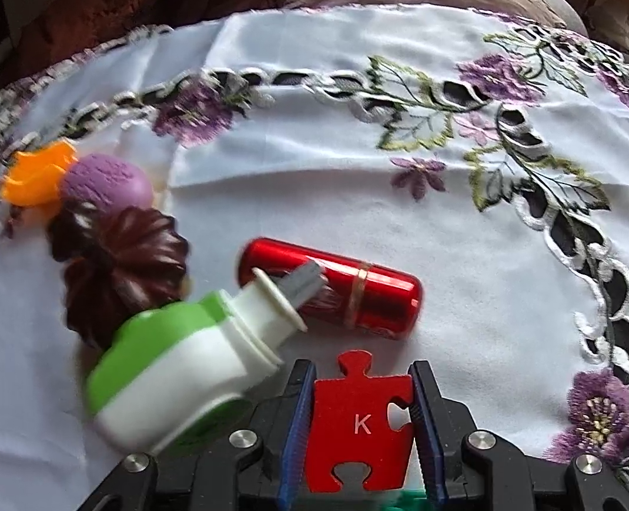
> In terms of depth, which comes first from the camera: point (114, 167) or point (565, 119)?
point (114, 167)
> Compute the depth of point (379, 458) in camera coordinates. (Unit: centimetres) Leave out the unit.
9.3
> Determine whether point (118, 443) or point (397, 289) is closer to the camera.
point (118, 443)
